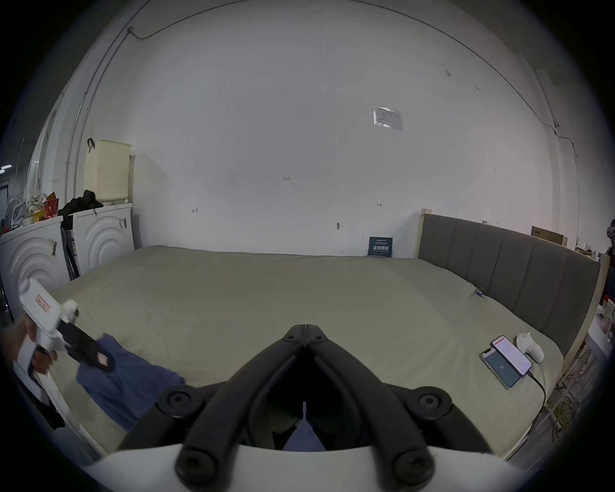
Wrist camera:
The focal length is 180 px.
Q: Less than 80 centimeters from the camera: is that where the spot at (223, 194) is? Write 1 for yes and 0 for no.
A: 0
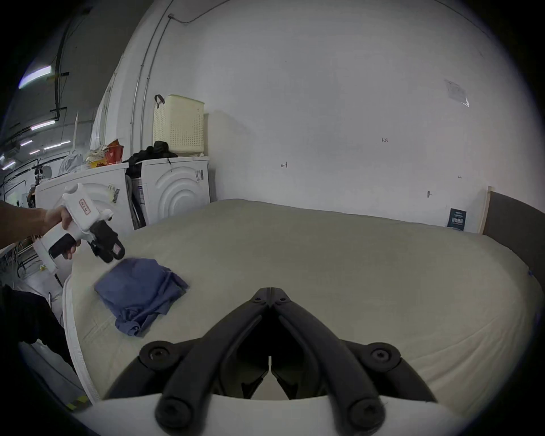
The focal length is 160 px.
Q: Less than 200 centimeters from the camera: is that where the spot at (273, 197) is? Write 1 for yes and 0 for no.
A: 1
